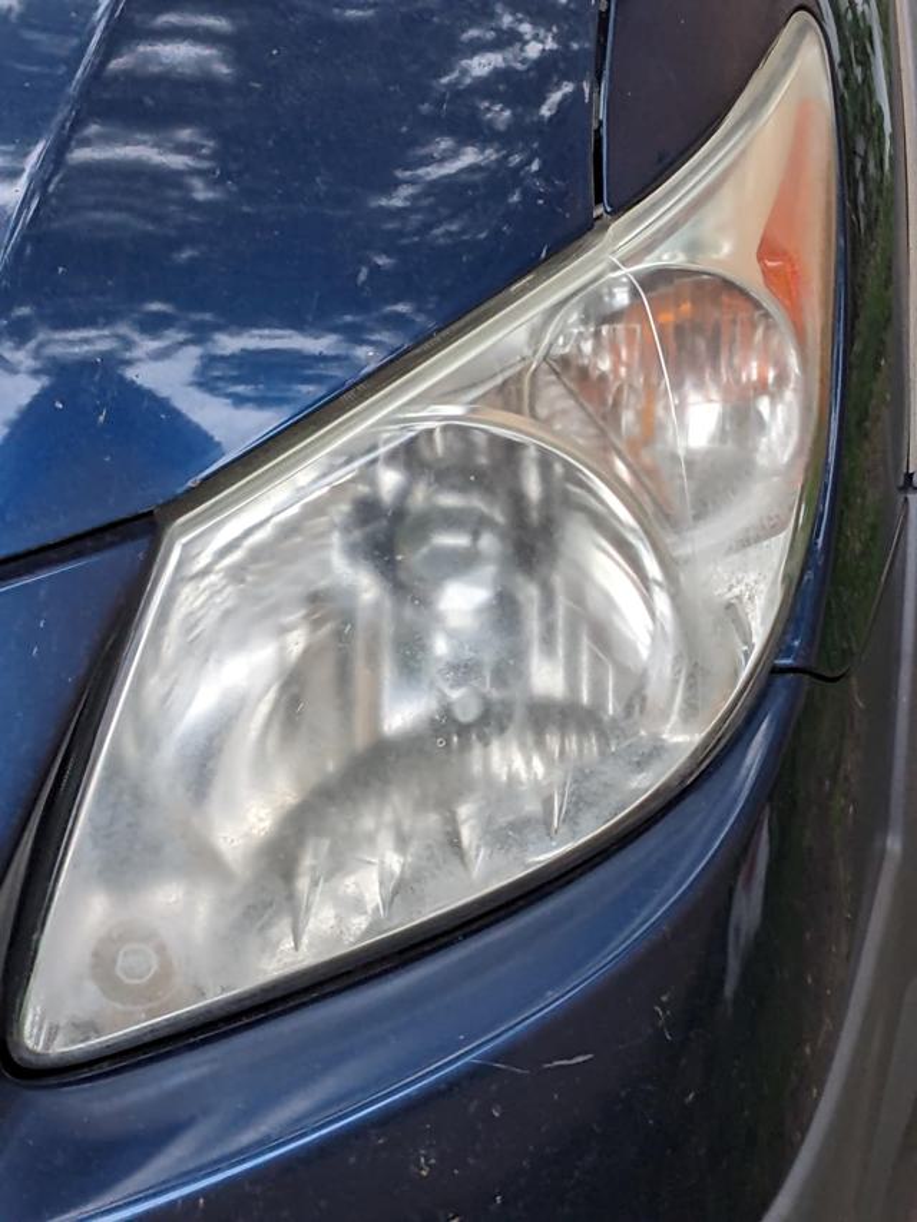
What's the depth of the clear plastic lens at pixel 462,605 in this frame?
0.891m
